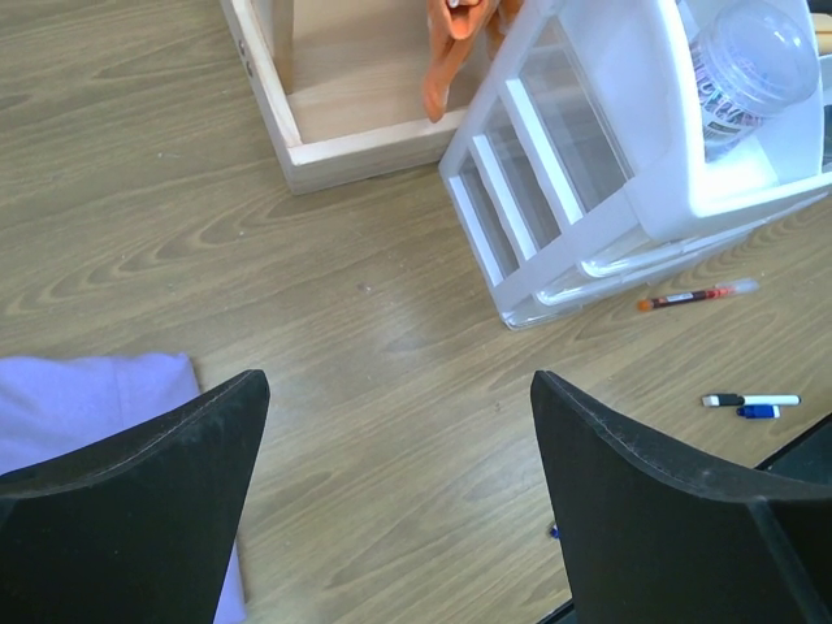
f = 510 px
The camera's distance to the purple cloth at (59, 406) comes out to 13 inches.
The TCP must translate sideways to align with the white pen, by 11 inches right.
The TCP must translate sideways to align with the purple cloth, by 9 inches left.
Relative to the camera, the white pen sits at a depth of 19 inches.
